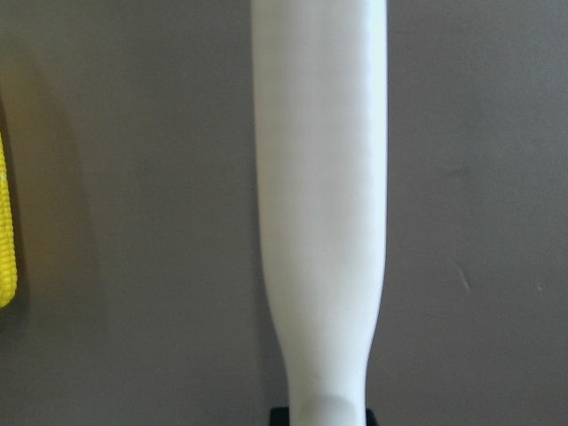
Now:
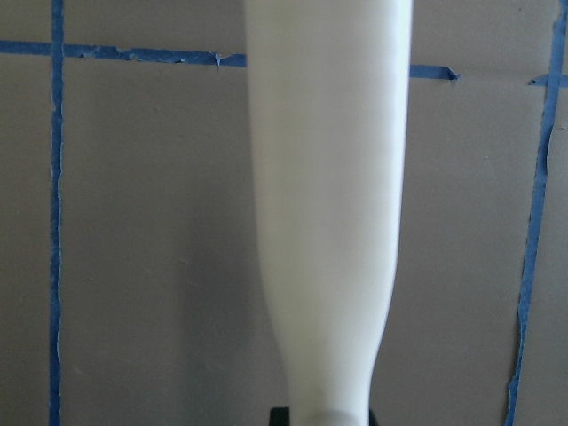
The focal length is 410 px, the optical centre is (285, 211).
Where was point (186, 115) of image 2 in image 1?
out of view
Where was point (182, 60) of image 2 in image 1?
out of view
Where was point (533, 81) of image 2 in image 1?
out of view
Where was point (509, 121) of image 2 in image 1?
out of view
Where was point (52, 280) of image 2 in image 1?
out of view
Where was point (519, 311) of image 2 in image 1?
hidden
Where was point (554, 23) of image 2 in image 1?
out of view
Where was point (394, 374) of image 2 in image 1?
[186, 306]
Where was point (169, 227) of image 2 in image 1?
out of view
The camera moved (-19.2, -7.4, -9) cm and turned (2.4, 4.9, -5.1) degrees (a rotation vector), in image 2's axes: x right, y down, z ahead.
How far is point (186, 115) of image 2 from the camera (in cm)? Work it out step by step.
Match in image 1: out of view, so can't triangulate
Depth ≈ 33.5 cm
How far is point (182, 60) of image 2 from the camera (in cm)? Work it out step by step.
Match in image 1: out of view, so can't triangulate
Depth ≈ 32.9 cm
